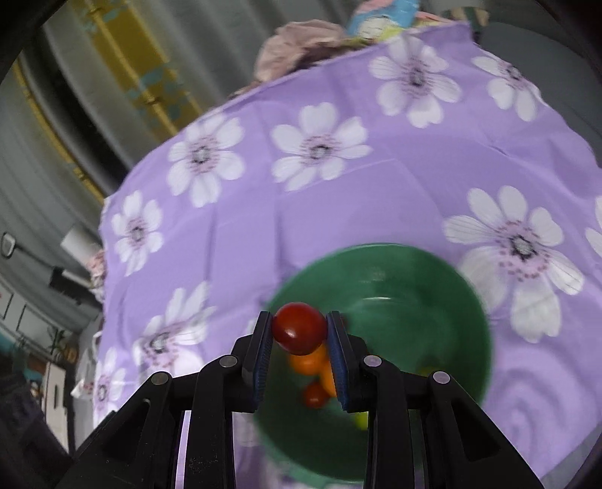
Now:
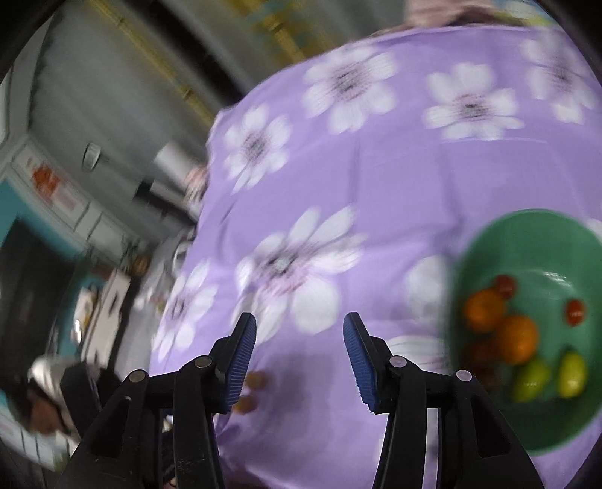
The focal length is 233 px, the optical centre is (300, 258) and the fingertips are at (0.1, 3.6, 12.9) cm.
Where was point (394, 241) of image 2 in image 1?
[232, 308]
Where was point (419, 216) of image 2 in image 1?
[255, 277]
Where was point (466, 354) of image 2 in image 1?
[299, 397]
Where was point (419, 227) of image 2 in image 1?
[254, 289]
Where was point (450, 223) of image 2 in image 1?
[277, 279]
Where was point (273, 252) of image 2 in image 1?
[155, 333]
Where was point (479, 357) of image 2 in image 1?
[311, 398]
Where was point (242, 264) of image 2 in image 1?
[134, 346]
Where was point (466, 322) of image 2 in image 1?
[290, 369]
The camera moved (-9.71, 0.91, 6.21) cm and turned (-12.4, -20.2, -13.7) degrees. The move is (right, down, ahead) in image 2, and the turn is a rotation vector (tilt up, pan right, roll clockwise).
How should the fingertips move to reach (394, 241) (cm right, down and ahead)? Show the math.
Match in image 1: (232, 308)
Lens distortion: too large to triangulate
Depth ≈ 25.4 cm
Right of the camera ≈ 11.0 cm
Down from the camera ≈ -2.0 cm
Offset = (right, down, depth) - fingertips = (11.0, -2.0, 25.4) - (0.1, 3.6, 12.9) = (10.9, -5.6, 12.5) cm
Is that point where the fingertips would close? no
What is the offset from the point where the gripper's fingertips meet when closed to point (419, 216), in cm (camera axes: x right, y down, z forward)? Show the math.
Match in image 1: (255, 277)
Lens distortion: too large to triangulate
Depth ≈ 26.9 cm
Right of the camera ≈ 15.4 cm
Down from the camera ≈ -5.4 cm
Offset = (right, down, depth) - fingertips = (15.4, -5.4, 26.9) - (0.1, 3.6, 12.9) = (15.3, -9.0, 14.0) cm
Is that point where the fingertips would close? no
